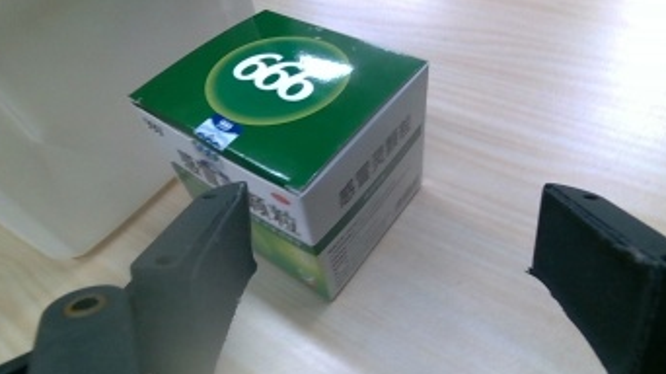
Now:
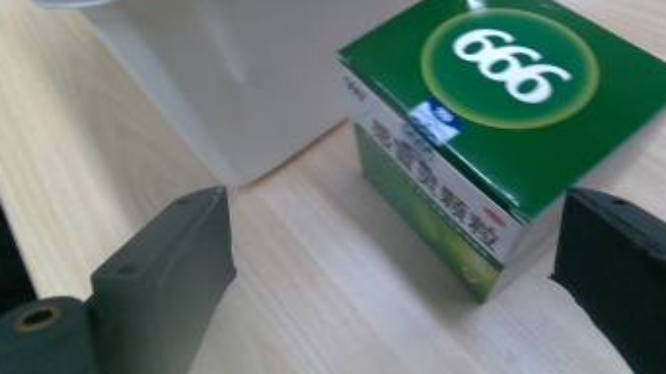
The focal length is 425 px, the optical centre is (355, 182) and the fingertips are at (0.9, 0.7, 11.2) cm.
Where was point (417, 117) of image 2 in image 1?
[202, 132]
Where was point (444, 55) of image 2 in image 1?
[226, 80]
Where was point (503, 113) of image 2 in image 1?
[275, 113]
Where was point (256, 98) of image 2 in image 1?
[63, 159]
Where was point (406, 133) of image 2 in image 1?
[198, 150]
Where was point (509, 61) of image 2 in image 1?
[279, 74]
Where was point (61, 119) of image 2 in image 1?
out of view
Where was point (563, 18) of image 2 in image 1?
[324, 36]
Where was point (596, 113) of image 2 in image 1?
[350, 97]
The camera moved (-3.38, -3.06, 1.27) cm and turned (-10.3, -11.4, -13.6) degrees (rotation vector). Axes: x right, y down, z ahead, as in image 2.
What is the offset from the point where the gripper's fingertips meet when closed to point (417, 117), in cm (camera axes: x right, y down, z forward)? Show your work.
Match in image 1: (202, 132)
Lens distortion: small
With the camera's turn undone = (202, 132) rotated by (10.3, 11.4, 13.6) degrees = (312, 32)
Shift in x = 312 - 417 = -105 px
Pixels from centre = 312 - 355 = -43 px
Depth = (focal length * move right - pixels from centre * move ahead) / shift = (425 * (-3.38) - (-43) * 1.27) / (-105) = (-1436.5 - (-54.61)) / (-105) = -1381.89 / (-105) = 13.2 cm
Right of the camera = (x - centre x) * depth / focal length = (417 - 355) * 13.2 / 425 = 1.9 cm
Down from the camera = (y - centre y) * depth / focal length = (117 - 182) * 13.2 / 425 = -2.0 cm
From the fingertips = (right, down, depth) - fingertips = (1.9, -2.0, 13.2) - (0.9, 0.7, 11.2) = (1.0, -2.7, 2.0) cm
Between the fingers? no
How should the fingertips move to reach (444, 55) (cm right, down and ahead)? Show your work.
Match in image 1: (226, 80)
Lens distortion: small
With the camera's turn undone = (226, 80) rotated by (10.3, 11.4, 13.6) degrees = (345, -19)
Shift in x = 345 - 444 = -99 px
Pixels from centre = 345 - 355 = -10 px
Depth = (focal length * move right - pixels from centre * move ahead) / shift = (425 * (-3.38) - (-10) * 1.27) / (-99) = (-1436.5 - (-12.7)) / (-99) = -1423.8 / (-99) = 14.4 cm
Right of the camera = (x - centre x) * depth / focal length = (444 - 355) * 14.4 / 425 = 3.0 cm
Down from the camera = (y - centre y) * depth / focal length = (55 - 182) * 14.4 / 425 = -4.3 cm
From the fingertips = (right, down, depth) - fingertips = (3.0, -4.3, 14.4) - (0.9, 0.7, 11.2) = (2.1, -5.0, 3.2) cm
Between the fingers? no
